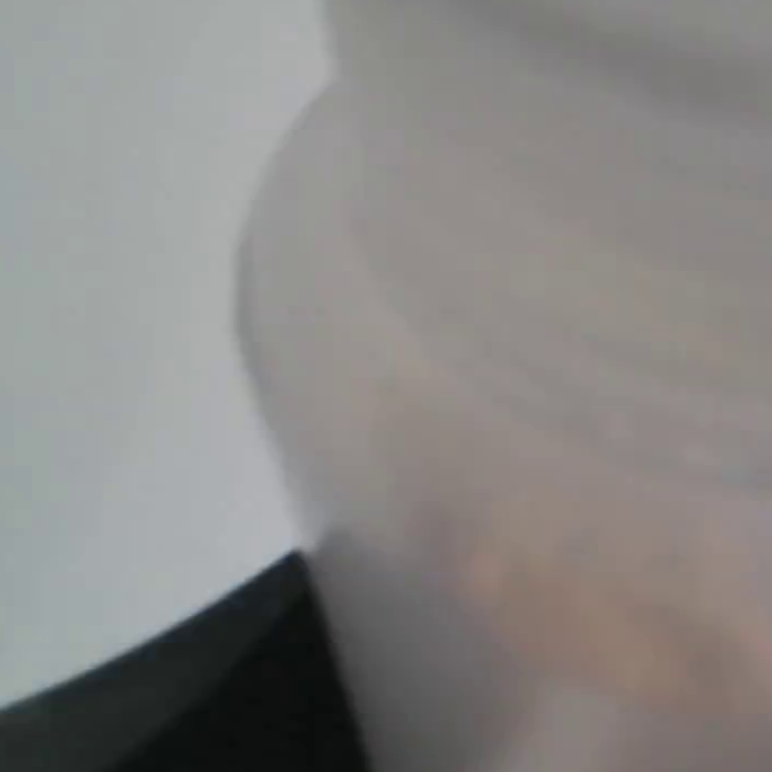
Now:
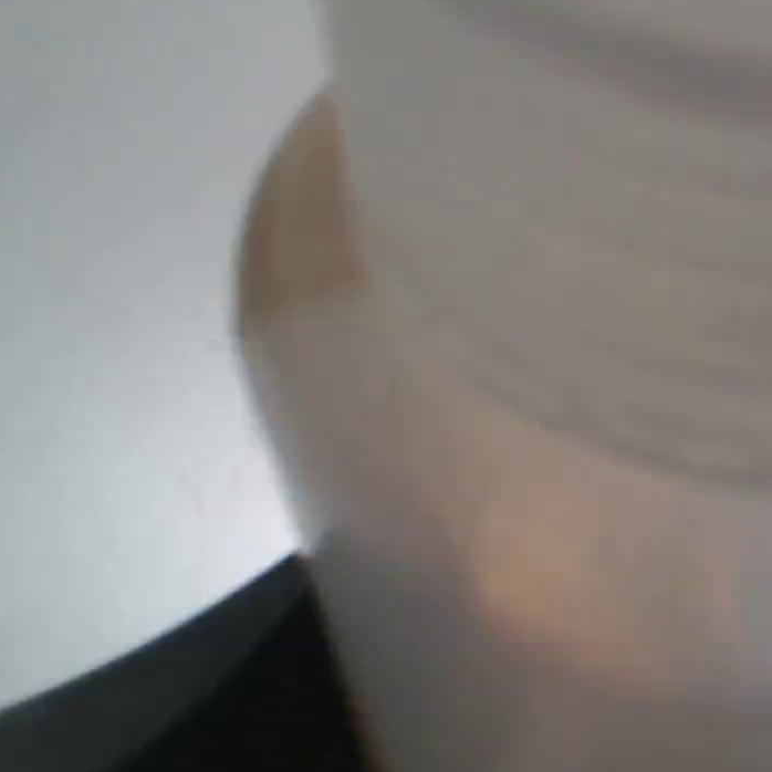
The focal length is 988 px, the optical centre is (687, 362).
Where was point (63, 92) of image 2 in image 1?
[156, 378]
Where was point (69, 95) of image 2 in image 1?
[161, 380]
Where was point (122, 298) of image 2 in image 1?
[232, 544]
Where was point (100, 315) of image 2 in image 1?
[213, 563]
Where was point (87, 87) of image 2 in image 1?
[178, 370]
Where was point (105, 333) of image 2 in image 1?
[220, 578]
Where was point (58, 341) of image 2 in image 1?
[177, 591]
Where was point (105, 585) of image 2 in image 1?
out of view
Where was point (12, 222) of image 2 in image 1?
[124, 495]
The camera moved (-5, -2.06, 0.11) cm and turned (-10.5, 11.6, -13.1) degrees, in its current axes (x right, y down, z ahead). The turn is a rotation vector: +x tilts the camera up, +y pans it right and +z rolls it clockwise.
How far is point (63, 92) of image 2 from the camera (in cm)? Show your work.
Same point in image 1: (156, 378)
Lens distortion: small
Corrected for the turn = (156, 378) rotated by (10.5, -11.6, 13.1) degrees = (-122, 16)
Shift in x = -122 − 63 = -185 px
Pixels from centre = -122 − 687 = -809 px
Depth = (focal length × move right − pixels from centre × move ahead) / shift = (988 × (-5) − (-809) × 0.11) / (-185) = (-4940 − (-88.99)) / (-185) = -4851.01 / (-185) = 26.2 cm
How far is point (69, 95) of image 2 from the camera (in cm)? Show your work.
Same point in image 1: (161, 380)
Lens distortion: small
Corrected for the turn = (161, 380) rotated by (10.5, -11.6, 13.1) degrees = (-115, 20)
Shift in x = -115 − 69 = -184 px
Pixels from centre = -115 − 687 = -802 px
Depth = (focal length × move right − pixels from centre × move ahead) / shift = (988 × (-5) − (-802) × 0.11) / (-184) = (-4940 − (-88.22)) / (-184) = -4851.78 / (-184) = 26.4 cm
